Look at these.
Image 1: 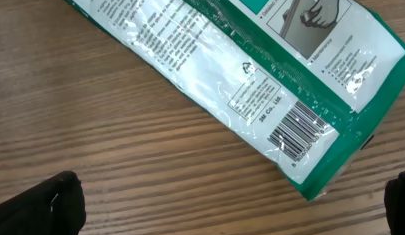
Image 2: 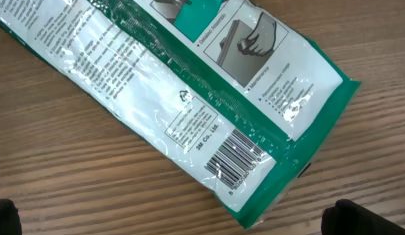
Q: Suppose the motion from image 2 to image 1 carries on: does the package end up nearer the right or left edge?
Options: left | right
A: right
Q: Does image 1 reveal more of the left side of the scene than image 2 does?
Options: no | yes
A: yes
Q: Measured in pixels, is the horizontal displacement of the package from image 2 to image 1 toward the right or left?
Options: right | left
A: right
